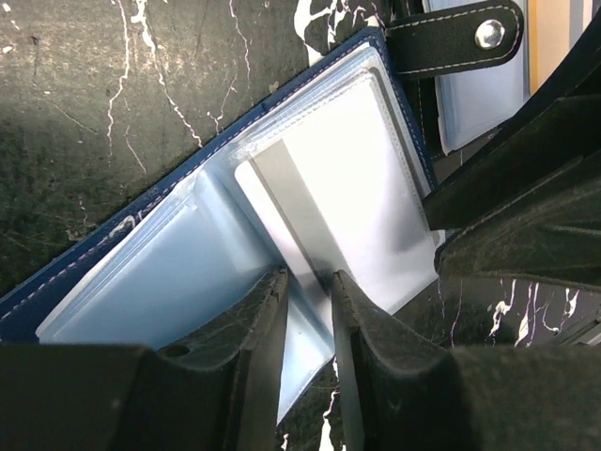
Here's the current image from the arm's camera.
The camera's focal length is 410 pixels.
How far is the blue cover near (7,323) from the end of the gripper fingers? 89 mm.
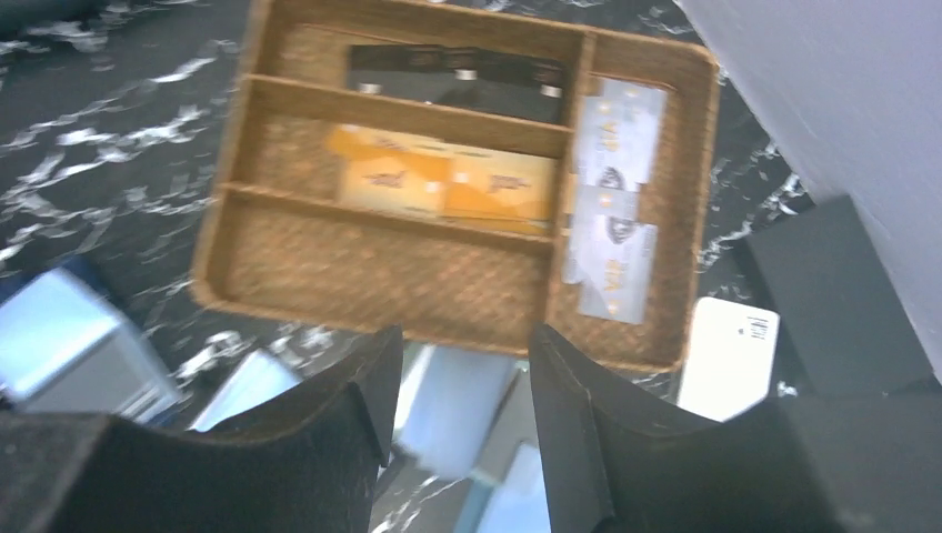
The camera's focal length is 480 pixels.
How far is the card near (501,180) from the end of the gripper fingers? 272 mm.
